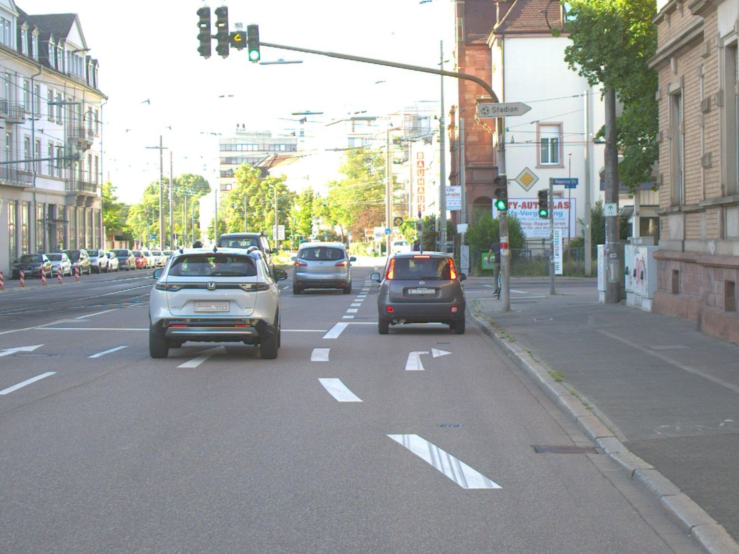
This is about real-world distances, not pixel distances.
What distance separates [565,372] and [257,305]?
4.96 meters

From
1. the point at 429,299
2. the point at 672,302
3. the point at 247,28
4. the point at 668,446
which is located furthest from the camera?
the point at 247,28

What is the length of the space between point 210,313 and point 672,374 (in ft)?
21.2

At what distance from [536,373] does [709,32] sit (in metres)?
10.6

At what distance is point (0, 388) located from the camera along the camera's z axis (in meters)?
17.0

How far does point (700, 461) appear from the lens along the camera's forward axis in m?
11.2

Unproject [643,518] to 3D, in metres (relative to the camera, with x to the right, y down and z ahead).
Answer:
(1.53, 1.34, 9.11)

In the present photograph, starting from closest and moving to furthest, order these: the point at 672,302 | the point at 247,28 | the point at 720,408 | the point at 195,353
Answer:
the point at 720,408
the point at 195,353
the point at 672,302
the point at 247,28

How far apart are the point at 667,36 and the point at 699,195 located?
17.2 ft

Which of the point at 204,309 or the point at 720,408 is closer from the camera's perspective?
the point at 720,408

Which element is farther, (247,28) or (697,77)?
(247,28)

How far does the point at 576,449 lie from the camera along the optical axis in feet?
40.7

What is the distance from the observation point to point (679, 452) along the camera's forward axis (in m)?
11.8

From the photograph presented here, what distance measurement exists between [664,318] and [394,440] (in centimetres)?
1792

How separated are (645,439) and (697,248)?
18274 millimetres

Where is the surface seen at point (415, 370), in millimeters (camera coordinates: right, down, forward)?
(570, 1150, 20170)

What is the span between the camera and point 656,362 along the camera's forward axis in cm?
1972

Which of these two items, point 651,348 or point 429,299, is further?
point 429,299

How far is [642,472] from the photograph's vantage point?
10993 millimetres

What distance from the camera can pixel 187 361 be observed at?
21074mm

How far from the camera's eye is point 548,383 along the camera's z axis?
18.5m

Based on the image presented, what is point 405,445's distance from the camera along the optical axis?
494 inches

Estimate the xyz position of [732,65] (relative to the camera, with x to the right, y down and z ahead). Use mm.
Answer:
(5418, -3129, 24429)
